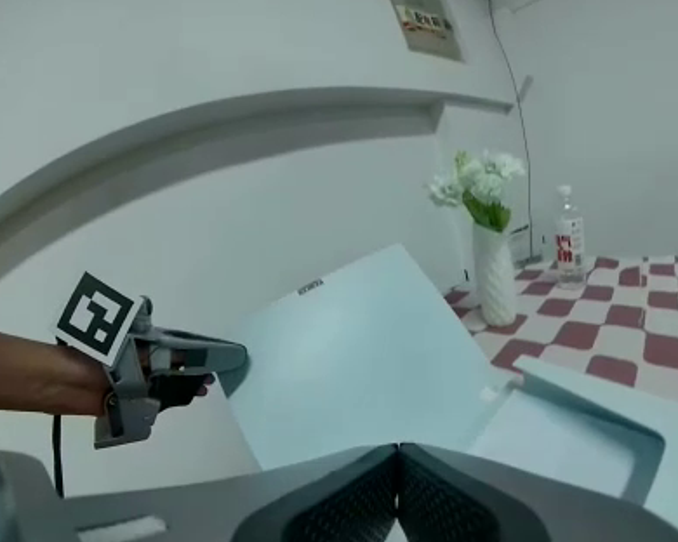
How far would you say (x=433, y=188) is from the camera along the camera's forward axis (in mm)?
401

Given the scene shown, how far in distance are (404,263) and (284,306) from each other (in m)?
0.188

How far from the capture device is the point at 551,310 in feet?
1.316

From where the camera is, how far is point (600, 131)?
0.950 metres

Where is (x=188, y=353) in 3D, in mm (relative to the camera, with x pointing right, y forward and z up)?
(-154, 249, -76)

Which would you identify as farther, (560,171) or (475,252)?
(560,171)

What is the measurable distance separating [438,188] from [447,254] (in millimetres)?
1003

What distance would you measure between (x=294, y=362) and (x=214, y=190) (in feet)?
2.531

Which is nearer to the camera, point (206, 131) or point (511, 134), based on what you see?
point (206, 131)

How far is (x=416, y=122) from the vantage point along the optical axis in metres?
1.214

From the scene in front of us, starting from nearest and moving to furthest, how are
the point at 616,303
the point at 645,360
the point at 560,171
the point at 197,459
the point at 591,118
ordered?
the point at 645,360 < the point at 616,303 < the point at 197,459 < the point at 591,118 < the point at 560,171

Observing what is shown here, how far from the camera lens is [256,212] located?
0.933 metres

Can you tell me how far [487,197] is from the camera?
1.094ft

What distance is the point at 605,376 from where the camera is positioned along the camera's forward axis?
0.209m

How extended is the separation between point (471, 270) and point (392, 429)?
1.293 m

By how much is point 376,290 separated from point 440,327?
0.105 m

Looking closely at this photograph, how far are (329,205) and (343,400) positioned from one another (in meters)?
0.863

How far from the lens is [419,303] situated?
359 millimetres

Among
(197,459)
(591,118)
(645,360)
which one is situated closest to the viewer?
(645,360)

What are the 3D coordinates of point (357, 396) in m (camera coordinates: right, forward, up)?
(0.017, 0.283, -0.145)

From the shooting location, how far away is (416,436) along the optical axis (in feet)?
0.822

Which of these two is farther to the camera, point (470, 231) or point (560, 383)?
point (470, 231)

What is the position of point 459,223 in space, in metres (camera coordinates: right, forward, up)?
(0.631, 1.316, 0.274)
